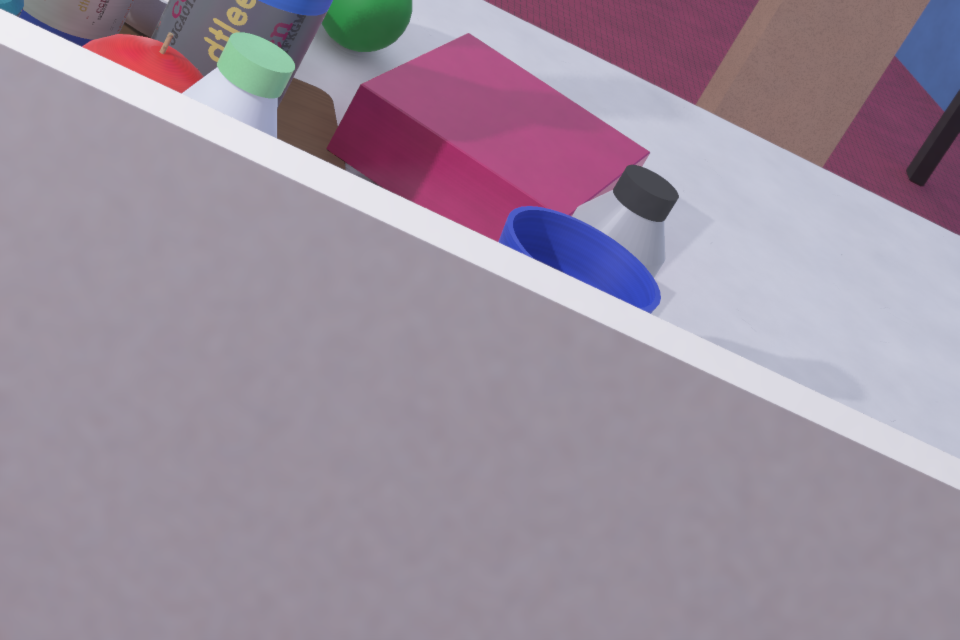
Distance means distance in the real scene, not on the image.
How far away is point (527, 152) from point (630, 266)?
0.17 m

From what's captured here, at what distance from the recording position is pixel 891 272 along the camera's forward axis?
1507 millimetres

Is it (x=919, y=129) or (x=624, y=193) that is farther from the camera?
(x=919, y=129)

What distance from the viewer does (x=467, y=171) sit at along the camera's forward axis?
1.20 metres

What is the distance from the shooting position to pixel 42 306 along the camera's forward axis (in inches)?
24.15

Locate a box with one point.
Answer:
(479, 138)

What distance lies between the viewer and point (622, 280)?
3.590ft

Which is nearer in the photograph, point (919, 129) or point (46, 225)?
point (46, 225)

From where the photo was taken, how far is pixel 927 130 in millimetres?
4450

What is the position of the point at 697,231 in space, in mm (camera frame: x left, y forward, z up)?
(-134, 1395, 54)

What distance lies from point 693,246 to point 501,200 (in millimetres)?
213

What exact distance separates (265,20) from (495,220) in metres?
0.19

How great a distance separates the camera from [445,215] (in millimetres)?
1208

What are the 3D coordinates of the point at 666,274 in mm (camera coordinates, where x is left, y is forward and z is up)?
(-108, 1314, 26)

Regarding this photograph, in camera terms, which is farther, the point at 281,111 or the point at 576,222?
the point at 281,111

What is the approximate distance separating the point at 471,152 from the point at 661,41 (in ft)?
9.63

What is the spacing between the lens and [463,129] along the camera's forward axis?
1219 mm

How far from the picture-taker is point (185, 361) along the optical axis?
0.62 meters
